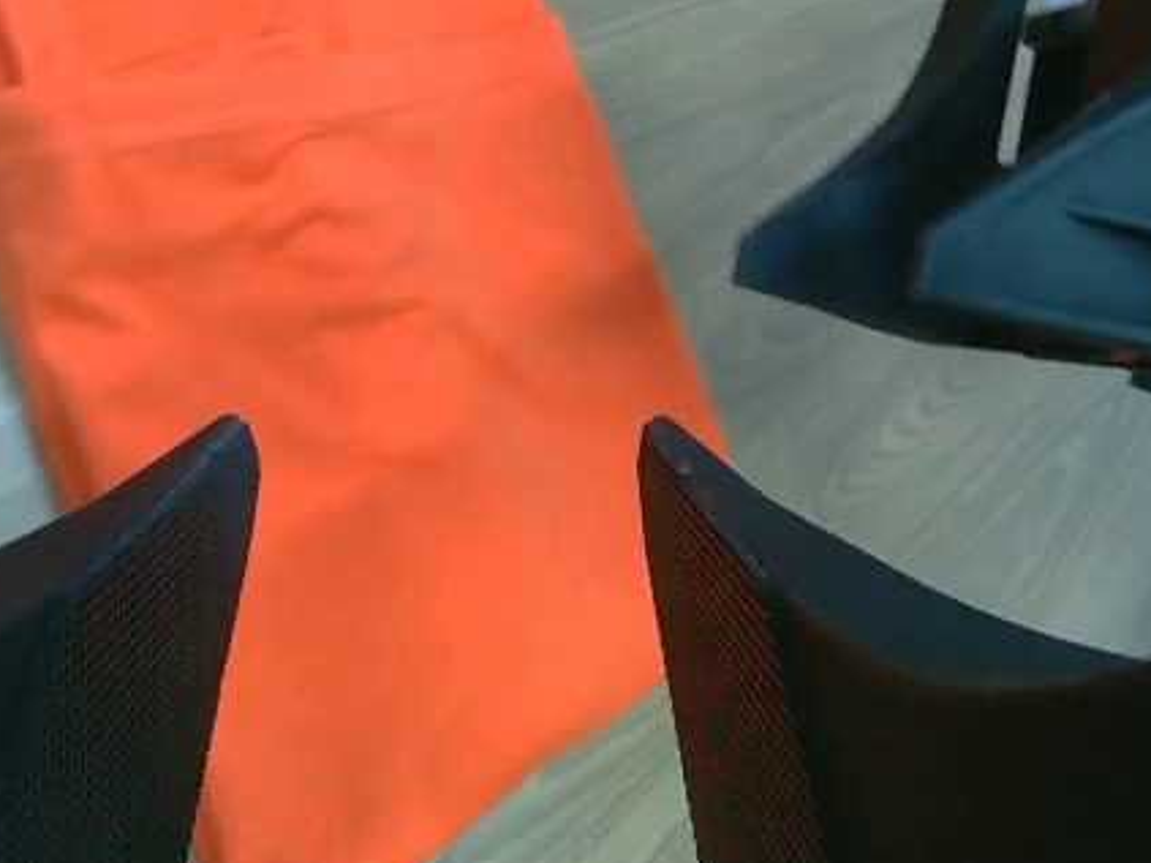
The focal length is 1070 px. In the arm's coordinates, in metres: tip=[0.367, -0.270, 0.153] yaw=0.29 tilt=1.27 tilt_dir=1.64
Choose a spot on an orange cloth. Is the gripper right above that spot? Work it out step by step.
Orange cloth: at (281, 151)
Where the gripper would land: (133, 530)
Error right in the image ≈ 0.018 m
Error up in the image ≈ 0.093 m
Image right, in the arm's axes = (cos(yaw), sin(yaw)) = (cos(0.29), sin(0.29)) = (0.958, 0.286)
Image up, in the arm's axes = (-sin(yaw), cos(yaw)) = (-0.286, 0.958)
Move = error right * image right + error up * image up = 0.018 * (0.958, 0.286) + 0.093 * (-0.286, 0.958) = (-0.009, 0.094) m
Target = tip + move = (0.367, -0.270) + (-0.009, 0.094) = (0.358, -0.176) m
Length of the move = sqrt((-0.009)^2 + 0.094^2) = 0.094 m
Lined up (within 0.02 m)? 0.094 >= 0.02, so no
